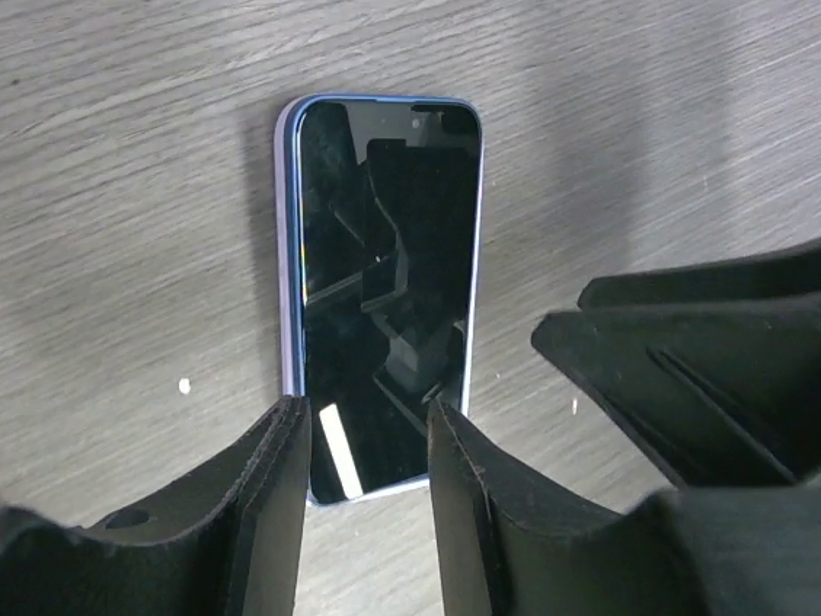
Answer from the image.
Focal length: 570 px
(1) Before I go further, how long is the phone?
Solution: 5.8 inches
(2) How far back from the lens is the phone?
Solution: 7.3 inches
